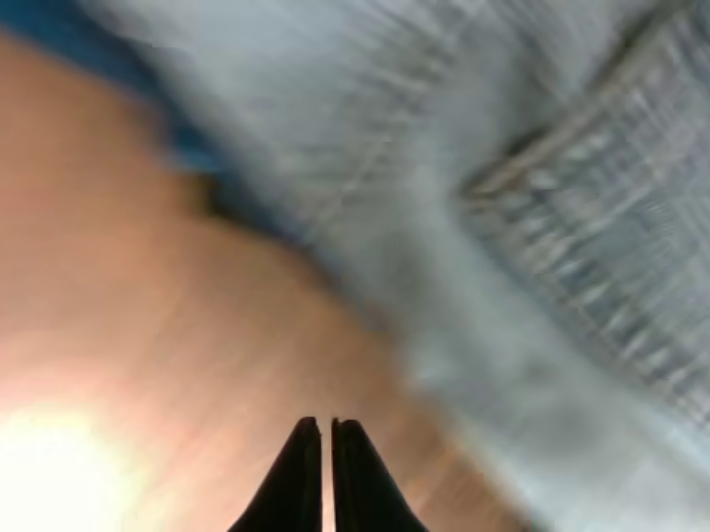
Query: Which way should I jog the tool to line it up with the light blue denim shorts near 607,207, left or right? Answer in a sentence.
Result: For alignment with the light blue denim shorts near 607,207, the direction of travel is right.
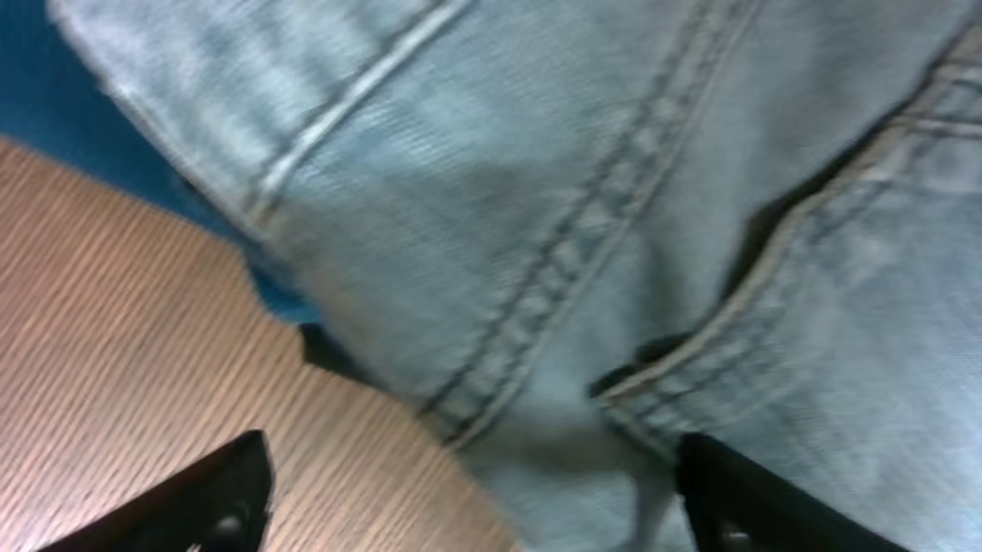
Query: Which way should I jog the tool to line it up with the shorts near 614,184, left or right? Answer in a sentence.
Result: For alignment with the shorts near 614,184, the direction of travel is right.
